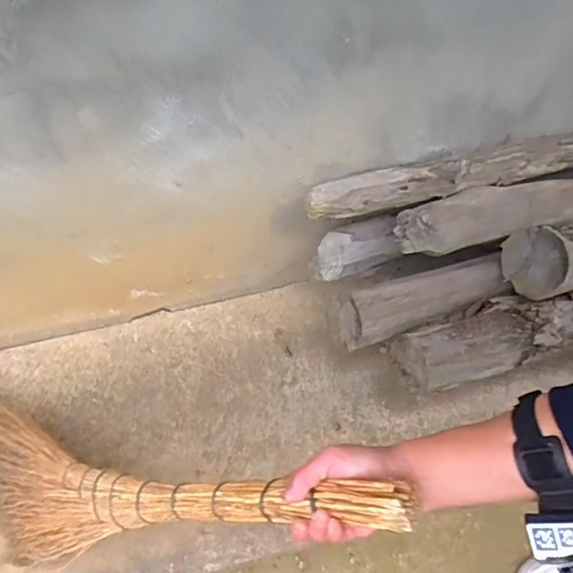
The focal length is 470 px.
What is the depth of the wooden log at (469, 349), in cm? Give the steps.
Edge pixels: (398, 364), (531, 327)
Physical span ≈ 21.9 cm
Apparent span = sqrt((531 - 398)^2 + (364 - 327)^2) = 138 px
Depth = focal length * physical span / apparent span = 470 * 21.9 / 138 = 74.6 cm
